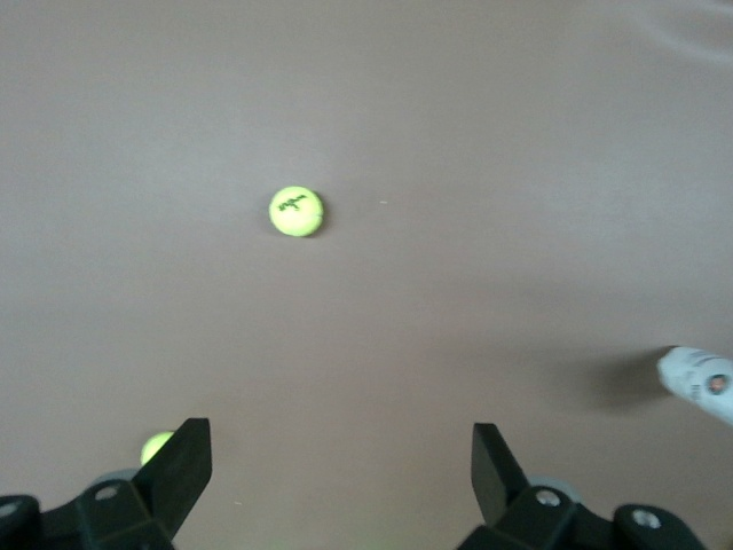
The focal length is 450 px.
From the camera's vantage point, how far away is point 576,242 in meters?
0.64

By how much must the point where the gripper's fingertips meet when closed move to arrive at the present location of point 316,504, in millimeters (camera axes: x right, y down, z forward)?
(-75, 296, 539)

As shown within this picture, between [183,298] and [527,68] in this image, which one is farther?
[183,298]

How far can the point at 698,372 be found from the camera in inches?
22.67

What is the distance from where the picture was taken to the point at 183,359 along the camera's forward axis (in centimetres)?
68.1

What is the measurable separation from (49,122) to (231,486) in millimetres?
616

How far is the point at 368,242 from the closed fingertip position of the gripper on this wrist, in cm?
50.0

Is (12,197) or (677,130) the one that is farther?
(12,197)

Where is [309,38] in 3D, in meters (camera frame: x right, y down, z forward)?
(-0.084, -0.338, 0.617)

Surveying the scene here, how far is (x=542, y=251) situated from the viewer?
644mm

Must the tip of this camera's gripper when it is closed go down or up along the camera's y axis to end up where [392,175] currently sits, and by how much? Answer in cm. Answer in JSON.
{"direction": "up", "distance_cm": 21.1}

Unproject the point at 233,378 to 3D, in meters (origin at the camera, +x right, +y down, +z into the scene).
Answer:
(-0.211, 0.152, 0.682)

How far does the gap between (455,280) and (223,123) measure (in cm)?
40.5

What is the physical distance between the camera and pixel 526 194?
2.082 ft

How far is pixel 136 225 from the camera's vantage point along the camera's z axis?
2.158ft

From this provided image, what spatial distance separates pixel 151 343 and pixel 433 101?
55.3 centimetres

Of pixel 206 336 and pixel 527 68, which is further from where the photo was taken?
pixel 206 336

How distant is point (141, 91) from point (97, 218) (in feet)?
0.65

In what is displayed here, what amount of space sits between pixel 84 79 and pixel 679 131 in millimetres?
851

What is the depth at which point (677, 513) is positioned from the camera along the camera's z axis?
2.253 ft

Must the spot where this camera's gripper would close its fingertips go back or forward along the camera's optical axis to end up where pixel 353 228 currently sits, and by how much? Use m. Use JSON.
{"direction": "forward", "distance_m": 0.484}

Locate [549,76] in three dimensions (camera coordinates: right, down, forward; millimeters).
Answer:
(249, -284, 613)

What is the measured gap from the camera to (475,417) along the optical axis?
0.68 metres

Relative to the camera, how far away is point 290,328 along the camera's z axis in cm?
67.0

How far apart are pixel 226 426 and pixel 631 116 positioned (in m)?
0.75
